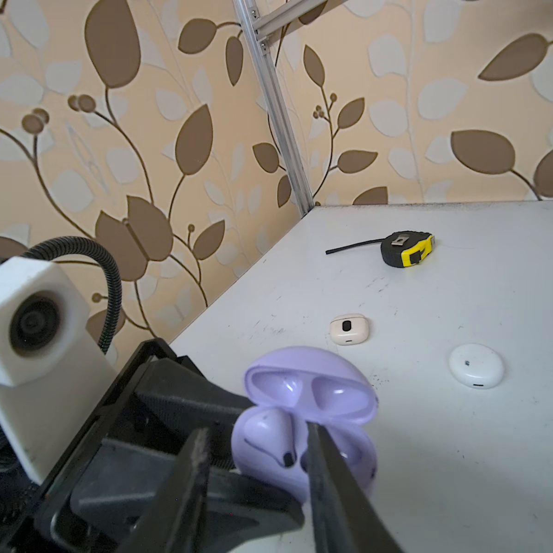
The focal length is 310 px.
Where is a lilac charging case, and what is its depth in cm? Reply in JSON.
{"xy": [304, 381], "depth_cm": 10.8}
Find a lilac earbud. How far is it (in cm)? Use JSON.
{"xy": [270, 425], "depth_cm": 10.3}
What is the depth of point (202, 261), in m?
0.72
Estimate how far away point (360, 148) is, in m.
0.72
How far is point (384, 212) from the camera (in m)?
0.70
